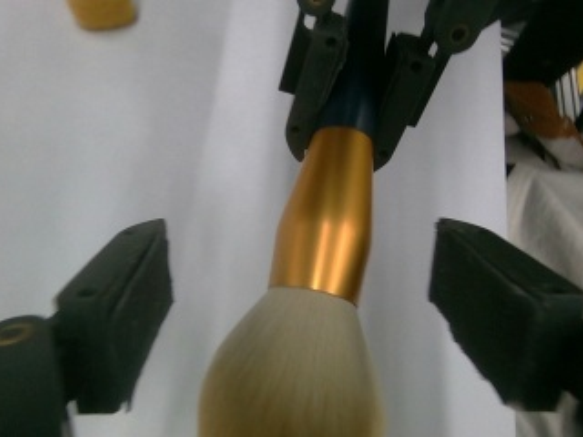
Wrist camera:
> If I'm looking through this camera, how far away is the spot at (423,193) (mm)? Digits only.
220
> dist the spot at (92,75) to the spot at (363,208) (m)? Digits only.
0.156
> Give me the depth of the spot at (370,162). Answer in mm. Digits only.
111
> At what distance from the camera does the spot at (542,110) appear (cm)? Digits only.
41.2
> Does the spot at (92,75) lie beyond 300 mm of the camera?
no
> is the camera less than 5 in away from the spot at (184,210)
no
